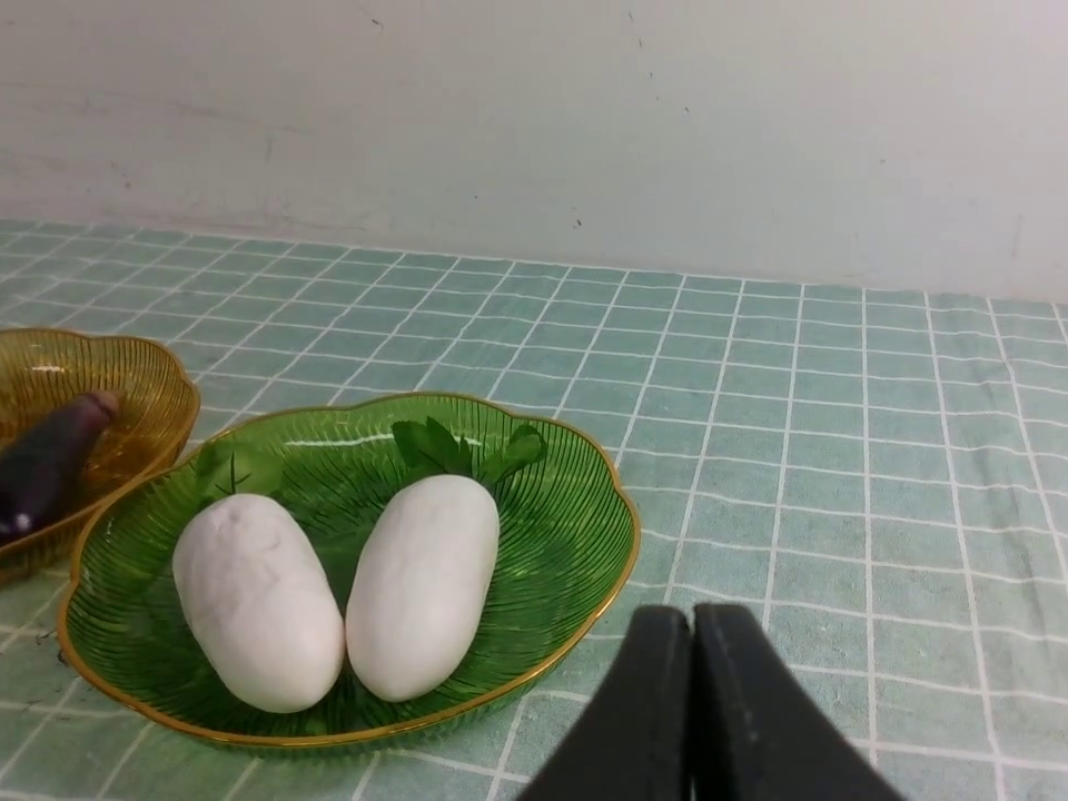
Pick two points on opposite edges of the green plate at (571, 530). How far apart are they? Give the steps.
Real span ≈ 24.4 cm
Edge pixels: (60, 618), (638, 535)
Apparent span = sqrt((638 - 60)^2 + (618 - 535)^2) = 584 px
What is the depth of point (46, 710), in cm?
42.1
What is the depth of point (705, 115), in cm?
76.6
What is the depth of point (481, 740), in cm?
40.8
